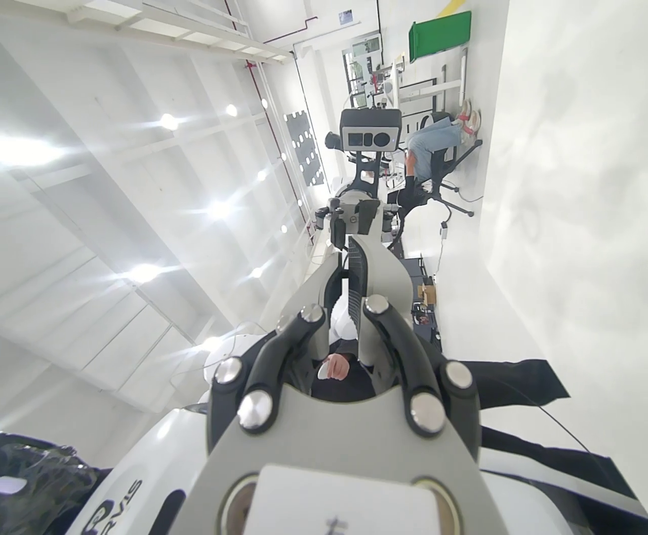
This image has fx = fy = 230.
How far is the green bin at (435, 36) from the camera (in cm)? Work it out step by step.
Actual size ≈ 48.8 cm
Opposite edges: (409, 43), (470, 30)
Size in the image = √((470 - 409)² + (43 - 30)²) = 62 px
Depth = focal length × actual size / size in the image = 230 × 48.8 / 62 = 181.0 cm
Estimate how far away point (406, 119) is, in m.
2.875
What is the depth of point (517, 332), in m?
1.677
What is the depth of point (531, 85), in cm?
27.4
